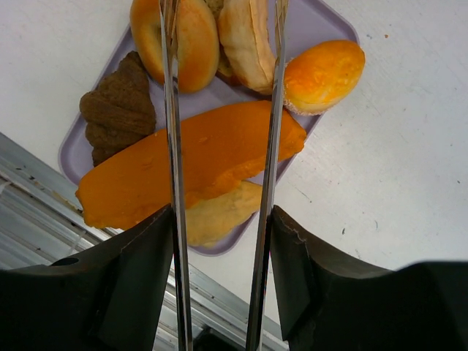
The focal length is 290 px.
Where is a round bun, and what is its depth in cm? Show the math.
Position in the image: (323, 73)
Opposite edges: (305, 50), (339, 102)
Size in the image = √((339 − 305)² + (102 − 50)²) = 62 px
True size ≈ 6.0 cm
Depth = focal length × true size ÷ size in the image = 290 × 6.0 ÷ 62 = 28.1 cm
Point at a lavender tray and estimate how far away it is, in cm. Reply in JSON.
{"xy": [314, 18], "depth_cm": 30.9}
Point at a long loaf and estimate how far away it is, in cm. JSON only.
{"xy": [212, 157], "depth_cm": 26.4}
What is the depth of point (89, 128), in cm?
27.5
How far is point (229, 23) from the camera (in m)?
0.239
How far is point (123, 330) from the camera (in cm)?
8.0
